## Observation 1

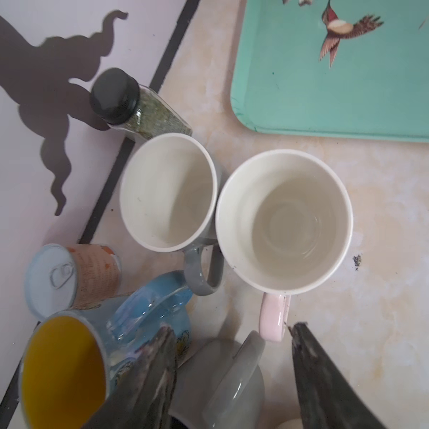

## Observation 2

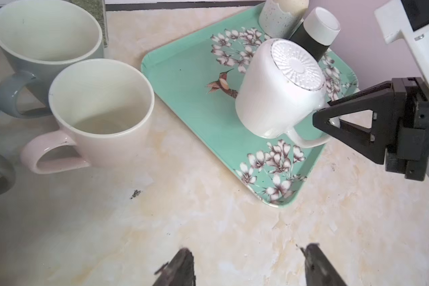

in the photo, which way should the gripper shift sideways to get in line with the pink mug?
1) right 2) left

2) left

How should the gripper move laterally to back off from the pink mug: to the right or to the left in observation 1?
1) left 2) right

1) left

